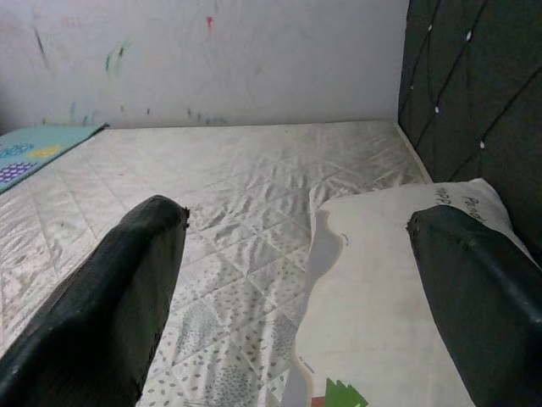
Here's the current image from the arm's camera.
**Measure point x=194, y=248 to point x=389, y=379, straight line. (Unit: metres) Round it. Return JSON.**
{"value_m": 0.52}

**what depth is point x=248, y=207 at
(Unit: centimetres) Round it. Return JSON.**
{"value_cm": 88}

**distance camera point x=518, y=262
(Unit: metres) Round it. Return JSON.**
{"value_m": 0.07}

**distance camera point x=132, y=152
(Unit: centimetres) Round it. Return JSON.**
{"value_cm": 127}

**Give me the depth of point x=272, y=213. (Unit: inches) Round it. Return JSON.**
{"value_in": 33}

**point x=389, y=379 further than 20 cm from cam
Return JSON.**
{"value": true}

